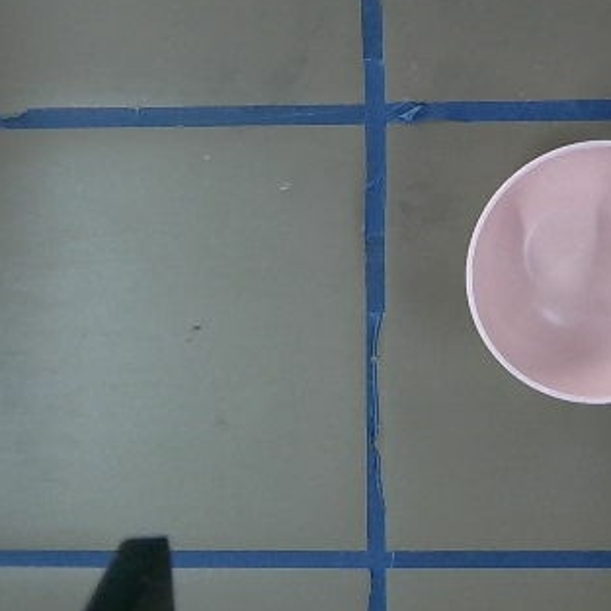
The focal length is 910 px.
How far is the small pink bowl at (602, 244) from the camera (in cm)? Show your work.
Physical size: about 11.9 cm
Opposite edges: (601, 141), (601, 403)
Size in the image = 403 - 141 = 262 px
Distance from the camera = focal length * physical size / size in the image = 910 * 11.9 / 262 = 41.3 cm
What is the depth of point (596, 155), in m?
0.42
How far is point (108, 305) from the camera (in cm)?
46.2
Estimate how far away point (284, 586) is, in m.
0.49
